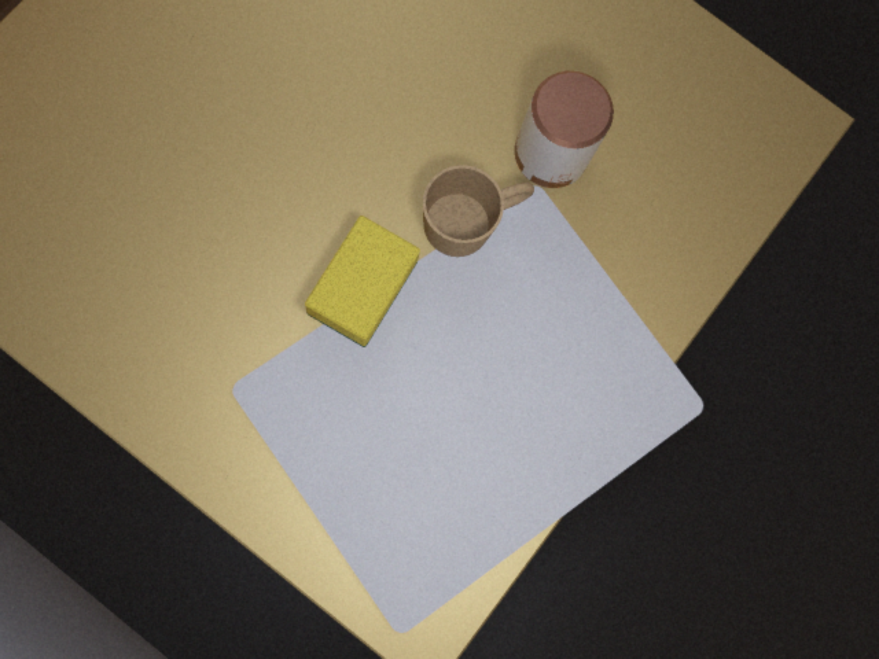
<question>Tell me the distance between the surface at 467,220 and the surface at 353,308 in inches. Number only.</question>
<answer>6</answer>
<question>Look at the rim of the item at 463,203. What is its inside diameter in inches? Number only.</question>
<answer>3</answer>
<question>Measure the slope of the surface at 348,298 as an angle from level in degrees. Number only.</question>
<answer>0</answer>
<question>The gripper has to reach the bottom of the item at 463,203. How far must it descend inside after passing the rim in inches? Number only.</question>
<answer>2</answer>
